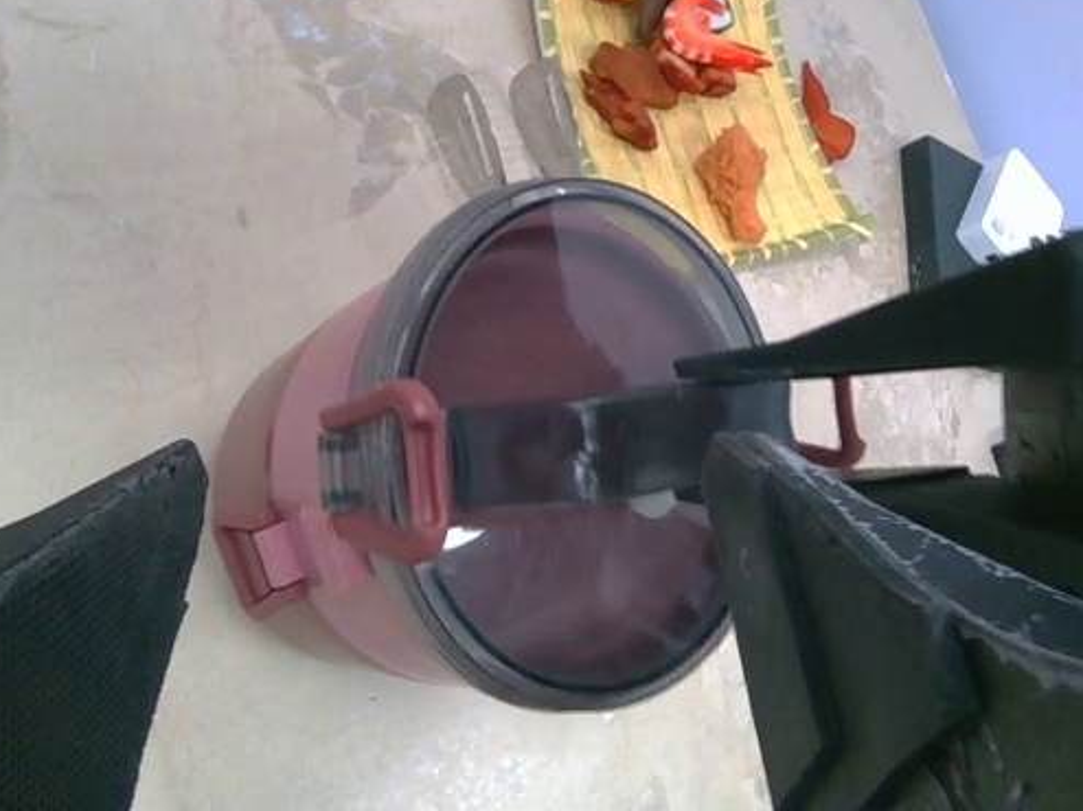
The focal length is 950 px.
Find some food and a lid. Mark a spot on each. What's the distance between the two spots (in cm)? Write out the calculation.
Food: at (731, 165), depth ≈ 56.0 cm
Lid: at (564, 286), depth ≈ 25.9 cm
Difference in the image plane ≈ 13.4 cm
Depth difference = 56.0 - 25.9 = 30.1 cm
Total distance = √(difference in the image plane² + depth difference²) = √(13.4² + 30.1²) = 32.9 cm
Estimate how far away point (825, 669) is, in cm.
9.6
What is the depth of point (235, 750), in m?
0.36
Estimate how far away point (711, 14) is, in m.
0.59
